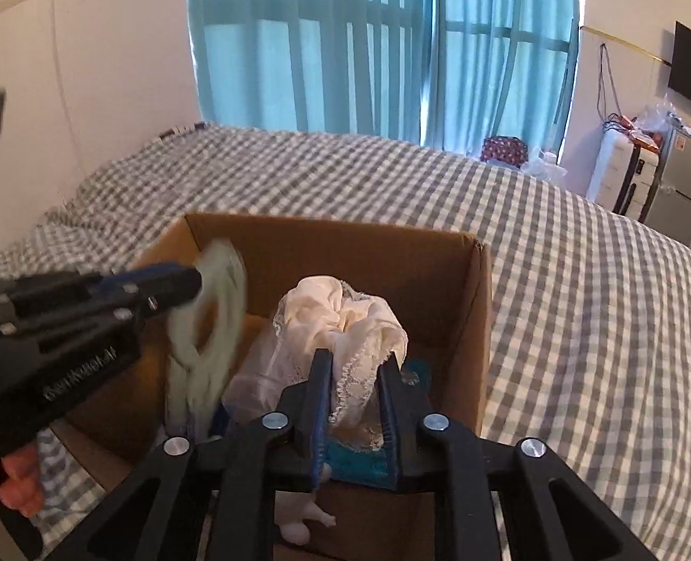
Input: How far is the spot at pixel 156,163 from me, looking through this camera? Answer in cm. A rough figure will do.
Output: 52 cm.
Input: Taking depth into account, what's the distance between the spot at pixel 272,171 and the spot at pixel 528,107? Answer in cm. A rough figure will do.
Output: 189 cm.
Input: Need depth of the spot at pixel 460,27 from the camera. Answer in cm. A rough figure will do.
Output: 141 cm.
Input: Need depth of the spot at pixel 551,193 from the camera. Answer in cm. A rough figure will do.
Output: 35 cm.
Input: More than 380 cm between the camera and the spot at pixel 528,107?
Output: No.
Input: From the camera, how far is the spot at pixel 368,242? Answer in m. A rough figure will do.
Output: 0.19 m.
